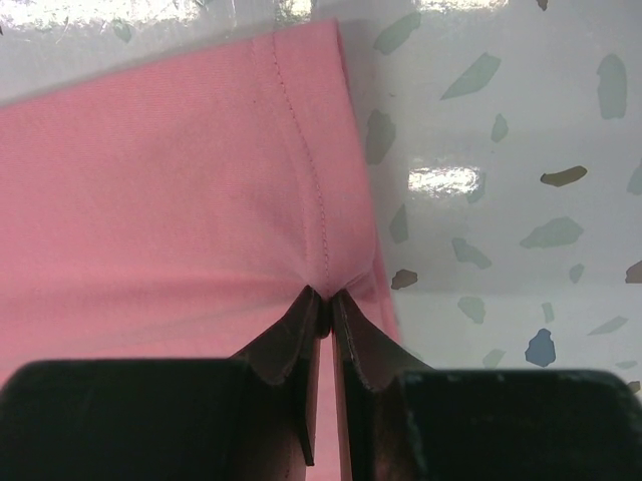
How much reach is still needed along the approach axis to get level with the stitched hem near (315, 174)?
2 cm
